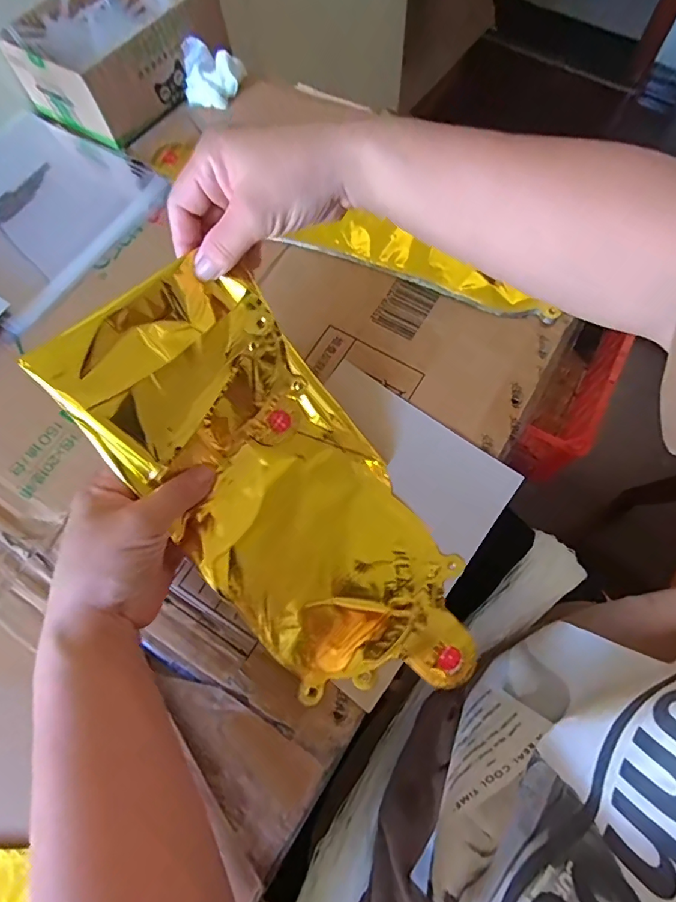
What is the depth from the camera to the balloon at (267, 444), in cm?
31.1
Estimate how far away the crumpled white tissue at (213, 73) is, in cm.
48.9
